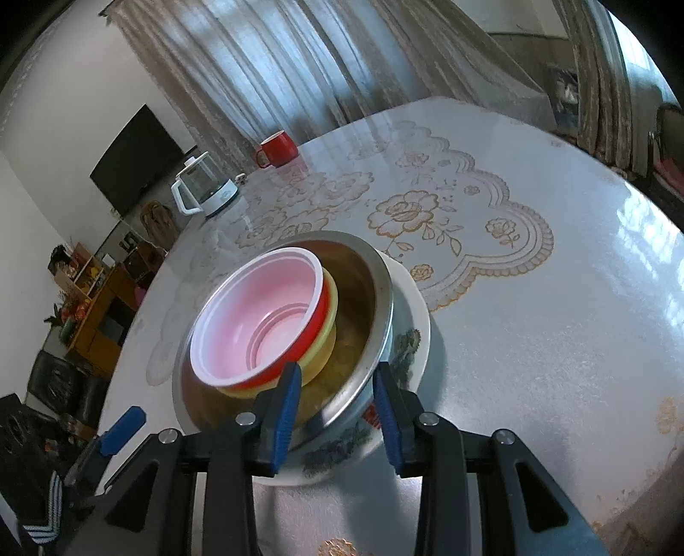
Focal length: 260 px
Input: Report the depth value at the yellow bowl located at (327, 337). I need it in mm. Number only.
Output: 150
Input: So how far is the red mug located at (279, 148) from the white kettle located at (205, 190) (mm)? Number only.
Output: 239
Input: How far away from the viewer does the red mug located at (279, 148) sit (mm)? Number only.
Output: 638
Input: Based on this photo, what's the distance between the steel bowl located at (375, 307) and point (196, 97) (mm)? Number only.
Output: 2091
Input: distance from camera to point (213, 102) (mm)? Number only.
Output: 1322
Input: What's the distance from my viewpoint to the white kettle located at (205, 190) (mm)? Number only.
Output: 630
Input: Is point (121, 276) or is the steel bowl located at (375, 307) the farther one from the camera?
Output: point (121, 276)
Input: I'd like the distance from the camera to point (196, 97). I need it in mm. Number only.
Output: 1258
